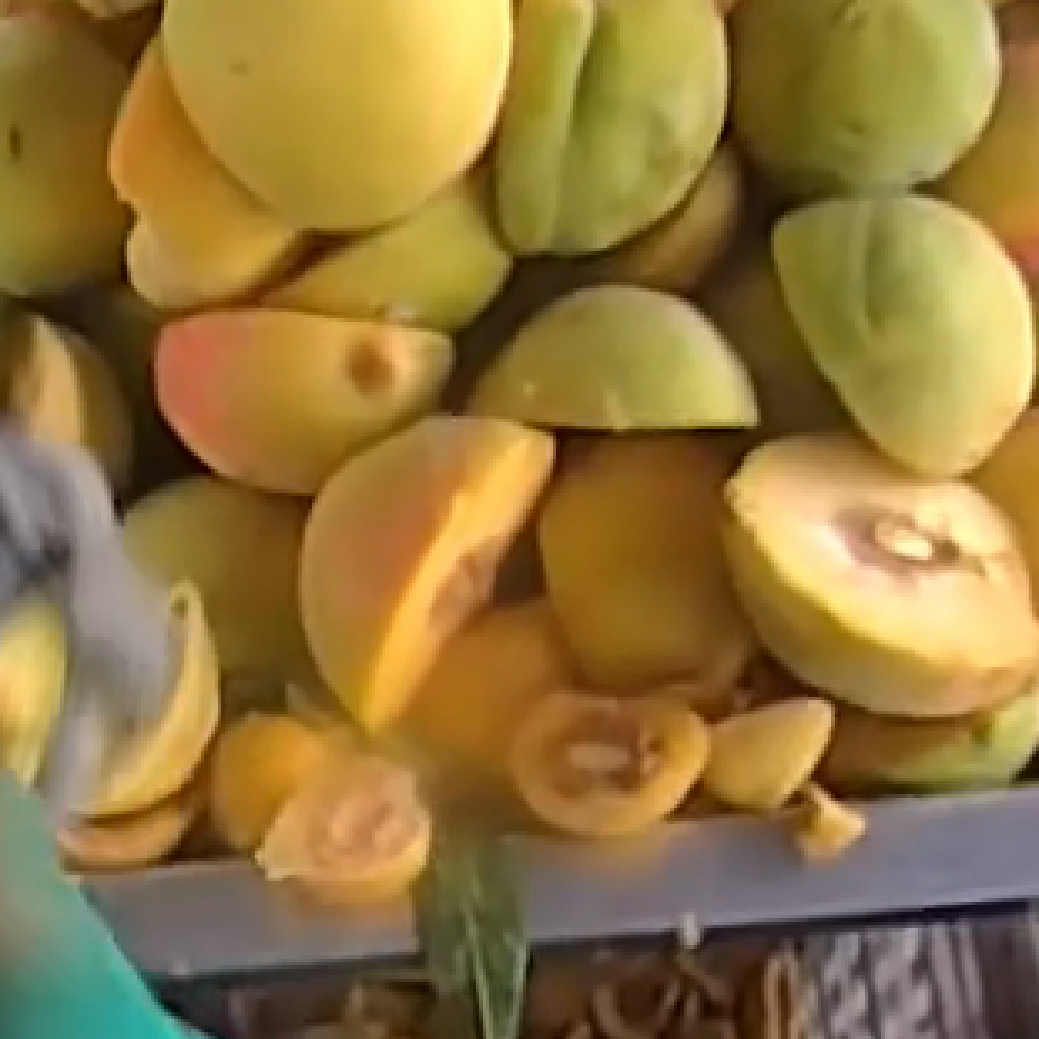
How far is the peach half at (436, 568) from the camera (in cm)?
39.8
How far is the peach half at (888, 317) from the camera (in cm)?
42.2
